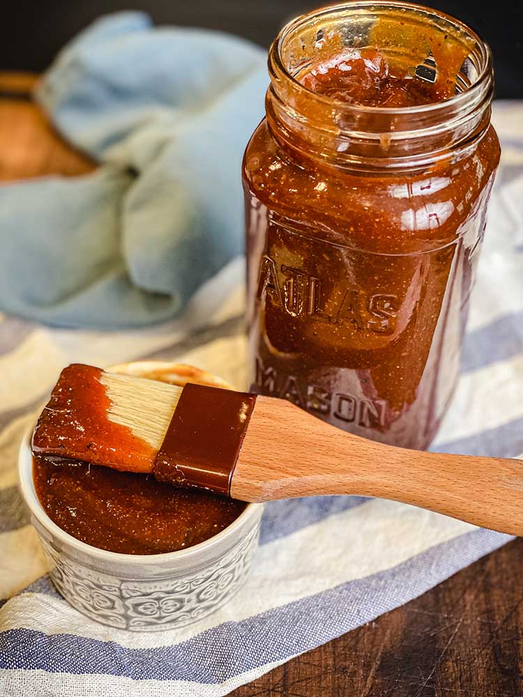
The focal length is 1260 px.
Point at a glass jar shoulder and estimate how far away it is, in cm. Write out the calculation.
Pixel: (371, 195)
Edge pixels: (245, 185), (480, 201)
Span in the image = sqrt((480 - 245)^2 + (201 - 185)^2) = 236 px
Physical span ≈ 8.4 cm
Distance = focal length * physical span / span in the image = 1260 * 8.4 / 236 = 44.8 cm
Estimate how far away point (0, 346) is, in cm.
60.2
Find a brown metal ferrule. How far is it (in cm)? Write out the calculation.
Pixel: (204, 438)
Edge pixels: (180, 486), (229, 389)
Span in the image = sqrt((229 - 180)^2 + (486 - 389)^2) = 109 px
Physical span ≈ 4.0 cm
Distance = focal length * physical span / span in the image = 1260 * 4.0 / 109 = 46.2 cm
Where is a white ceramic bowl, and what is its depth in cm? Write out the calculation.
Pixel: (146, 573)
Edge pixels: (44, 548), (238, 586)
Span in the image = sqrt((238 - 44)^2 + (586 - 548)^2) = 198 px
Physical span ≈ 7.3 cm
Distance = focal length * physical span / span in the image = 1260 * 7.3 / 198 = 46.5 cm
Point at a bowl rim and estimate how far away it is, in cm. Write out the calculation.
Pixel: (108, 554)
Edge pixels: (22, 495), (219, 546)
Span in the image = sqrt((219 - 22)^2 + (546 - 495)^2) = 203 px
Physical span ≈ 7.4 cm
Distance = focal length * physical span / span in the image = 1260 * 7.4 / 203 = 45.9 cm
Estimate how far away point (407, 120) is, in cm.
44.0
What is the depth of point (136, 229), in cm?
62.0
